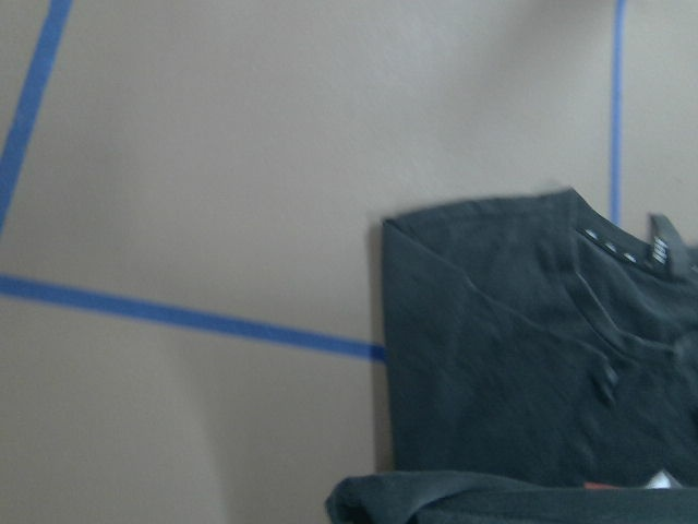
From the camera's viewpoint, the farther of the spot at <554, 55> and the spot at <408, 163> is the spot at <554, 55>.
In camera coordinates, the spot at <565, 311> has a depth of 0.36 meters.
The spot at <672, 442> appears at a camera distance of 0.38 meters.
The spot at <672, 442> lies at a distance from the spot at <180, 197> of about 0.39 meters.
The spot at <388, 211> is at a depth of 0.33 meters.
The straight-line distance between the spot at <558, 294> and the spot at <554, 55> is 0.19 meters.
